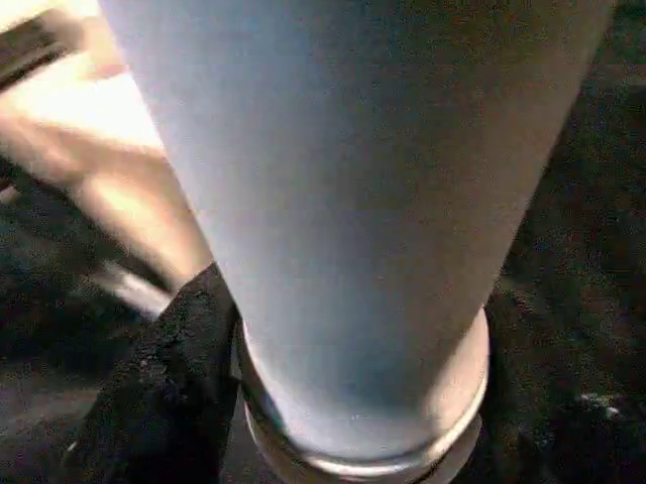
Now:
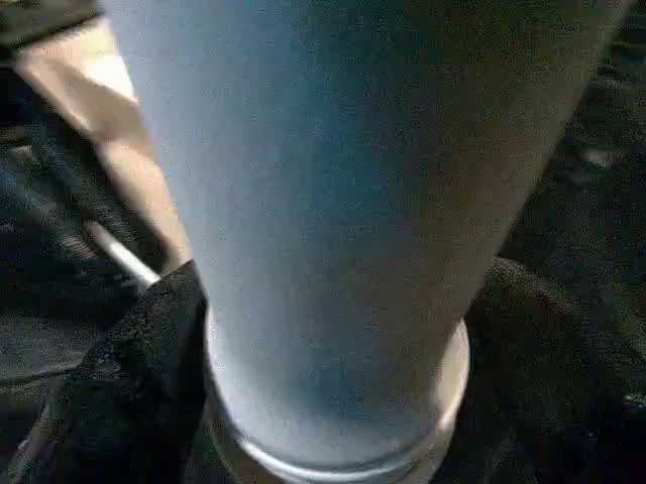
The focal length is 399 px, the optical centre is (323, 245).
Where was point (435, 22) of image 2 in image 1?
on the gripper
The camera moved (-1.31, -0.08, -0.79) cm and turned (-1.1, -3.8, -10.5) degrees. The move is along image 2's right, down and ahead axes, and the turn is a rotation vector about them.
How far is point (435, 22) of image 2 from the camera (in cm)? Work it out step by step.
Same point in image 1: it moves with the camera, so can't triangulate
Depth: about 3.3 cm
